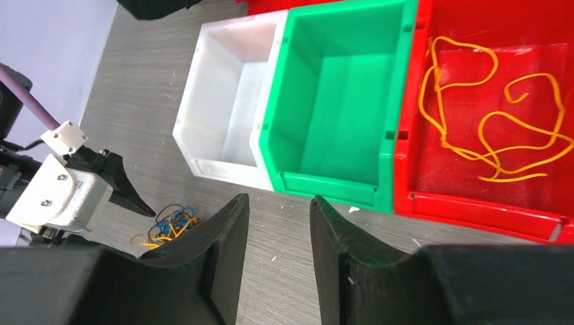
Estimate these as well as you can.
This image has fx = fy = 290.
**Question:** If the camera pans right, does the red plastic bin at (522, 209) leave the frame earlier or later than whatever is at the centre right now?
**Answer:** later

**Question:** To reach the red plastic bin at (522, 209) from the image centre, should the gripper move towards or away from the image's right edge?
**Answer:** towards

